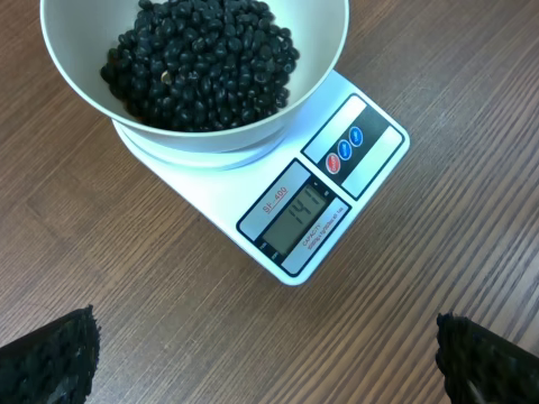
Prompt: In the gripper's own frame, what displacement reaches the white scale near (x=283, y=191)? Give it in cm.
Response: Shift 0.6 cm to the right, 3.6 cm down and 16.8 cm forward.

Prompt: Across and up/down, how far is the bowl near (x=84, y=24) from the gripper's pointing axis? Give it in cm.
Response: The in-plane displacement from the gripper axis to the bowl near (x=84, y=24) amounts to 11.6 cm to the left and 7.3 cm up.

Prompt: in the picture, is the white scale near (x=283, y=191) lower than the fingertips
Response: Nope.

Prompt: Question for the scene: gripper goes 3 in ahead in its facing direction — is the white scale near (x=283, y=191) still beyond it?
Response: Yep

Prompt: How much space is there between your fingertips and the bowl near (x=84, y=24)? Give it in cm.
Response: Something like 22.3 cm.

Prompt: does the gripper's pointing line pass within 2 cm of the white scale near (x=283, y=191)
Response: Nope

